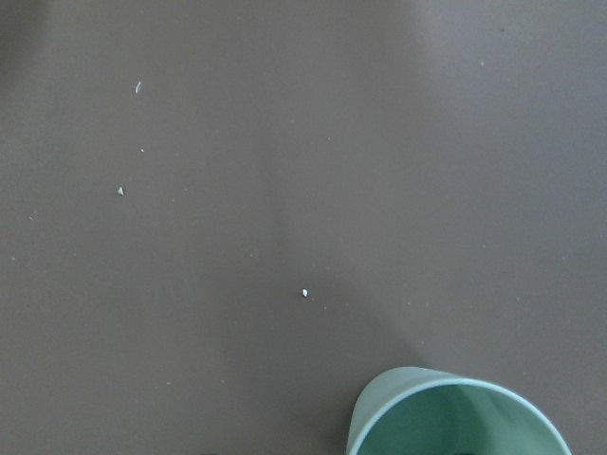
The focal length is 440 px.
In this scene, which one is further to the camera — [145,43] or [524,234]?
[145,43]

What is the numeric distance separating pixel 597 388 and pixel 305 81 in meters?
0.213

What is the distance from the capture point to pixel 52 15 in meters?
0.248

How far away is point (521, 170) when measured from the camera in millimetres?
227

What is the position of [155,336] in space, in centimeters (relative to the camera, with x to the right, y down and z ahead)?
(-7.6, 5.4, 22.4)

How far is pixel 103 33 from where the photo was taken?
245 millimetres

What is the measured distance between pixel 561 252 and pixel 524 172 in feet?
0.146

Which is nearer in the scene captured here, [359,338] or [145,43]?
[359,338]

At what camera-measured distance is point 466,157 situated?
22.9 centimetres

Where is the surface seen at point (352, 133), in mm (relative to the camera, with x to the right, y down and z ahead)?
(26, -51, 233)

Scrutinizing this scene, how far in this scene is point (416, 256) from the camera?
22.4 centimetres

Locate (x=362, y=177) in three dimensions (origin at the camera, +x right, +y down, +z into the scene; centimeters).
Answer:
(3.1, -2.7, 23.0)

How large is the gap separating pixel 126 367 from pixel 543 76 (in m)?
0.264

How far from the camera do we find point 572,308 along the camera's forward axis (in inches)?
8.59

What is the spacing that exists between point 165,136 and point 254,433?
15.9cm

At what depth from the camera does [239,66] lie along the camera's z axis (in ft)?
0.786

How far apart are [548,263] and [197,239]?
178 mm

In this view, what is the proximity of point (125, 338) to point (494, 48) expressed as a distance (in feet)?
0.807

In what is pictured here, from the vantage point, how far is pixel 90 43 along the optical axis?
24.5 cm

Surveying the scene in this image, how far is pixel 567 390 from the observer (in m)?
0.214
